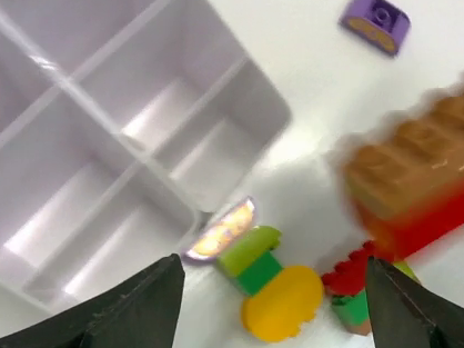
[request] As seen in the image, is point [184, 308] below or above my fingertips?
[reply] Below.
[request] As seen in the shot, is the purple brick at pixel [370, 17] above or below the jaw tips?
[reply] Above.
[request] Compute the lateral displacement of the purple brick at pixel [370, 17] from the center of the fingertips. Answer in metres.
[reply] 0.082 metres to the right.
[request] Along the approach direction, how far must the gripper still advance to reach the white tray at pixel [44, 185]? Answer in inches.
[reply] Approx. 4.7 inches.
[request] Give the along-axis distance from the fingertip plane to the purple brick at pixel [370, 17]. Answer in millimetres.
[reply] Approx. 312 millimetres.
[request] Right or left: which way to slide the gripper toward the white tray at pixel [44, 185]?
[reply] Left.
